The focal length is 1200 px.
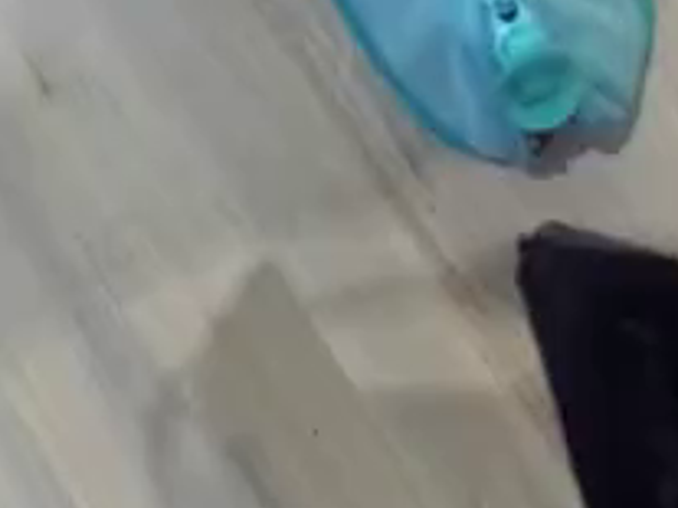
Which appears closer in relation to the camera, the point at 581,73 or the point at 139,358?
the point at 581,73

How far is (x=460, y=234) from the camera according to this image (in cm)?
38.5

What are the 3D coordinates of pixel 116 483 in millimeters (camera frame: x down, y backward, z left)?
(77, -405, 76)

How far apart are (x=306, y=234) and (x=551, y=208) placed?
0.078 meters

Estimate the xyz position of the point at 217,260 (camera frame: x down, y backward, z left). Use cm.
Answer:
(0.2, -39.5, 4.0)

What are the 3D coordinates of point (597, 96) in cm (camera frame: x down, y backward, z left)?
(-4.0, -30.8, -6.5)

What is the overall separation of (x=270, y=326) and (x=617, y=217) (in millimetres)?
115

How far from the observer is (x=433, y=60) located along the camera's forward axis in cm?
32.4

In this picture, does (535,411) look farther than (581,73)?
Yes

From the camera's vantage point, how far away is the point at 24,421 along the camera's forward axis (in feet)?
1.338

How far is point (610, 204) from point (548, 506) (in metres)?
0.096

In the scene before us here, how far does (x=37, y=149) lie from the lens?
400mm

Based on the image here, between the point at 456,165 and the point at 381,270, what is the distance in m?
0.041

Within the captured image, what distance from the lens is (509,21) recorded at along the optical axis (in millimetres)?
285

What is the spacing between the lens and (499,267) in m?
0.384

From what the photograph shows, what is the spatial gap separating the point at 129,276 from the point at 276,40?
0.093 metres

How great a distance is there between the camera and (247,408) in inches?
15.65

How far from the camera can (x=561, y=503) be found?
38.7cm

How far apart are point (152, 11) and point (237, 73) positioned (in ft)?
0.118

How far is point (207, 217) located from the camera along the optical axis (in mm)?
395
